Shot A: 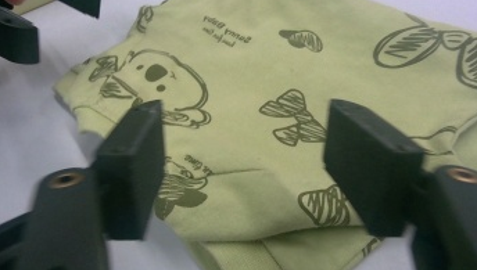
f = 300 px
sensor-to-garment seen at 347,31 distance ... 22.4 cm
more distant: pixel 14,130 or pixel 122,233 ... Pixel 14,130
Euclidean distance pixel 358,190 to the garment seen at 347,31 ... 17.3 cm
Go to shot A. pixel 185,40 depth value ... 23.8 cm
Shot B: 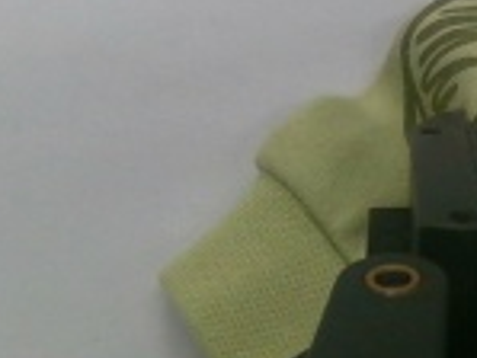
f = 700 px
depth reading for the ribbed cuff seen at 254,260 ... 9.6 cm
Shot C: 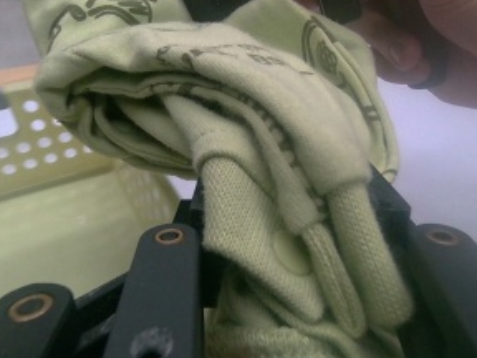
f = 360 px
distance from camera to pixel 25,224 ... 26.7 cm
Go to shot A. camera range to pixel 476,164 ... 16.1 cm
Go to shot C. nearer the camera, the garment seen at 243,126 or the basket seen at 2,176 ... The garment
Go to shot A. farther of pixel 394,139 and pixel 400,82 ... Pixel 400,82
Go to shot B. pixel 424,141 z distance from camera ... 9.3 cm
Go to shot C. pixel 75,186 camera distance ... 29.7 cm
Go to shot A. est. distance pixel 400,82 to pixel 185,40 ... 15.7 cm
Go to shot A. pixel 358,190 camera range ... 8.5 cm
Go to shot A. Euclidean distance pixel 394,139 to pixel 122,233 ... 7.3 cm
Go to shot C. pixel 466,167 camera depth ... 33.9 cm
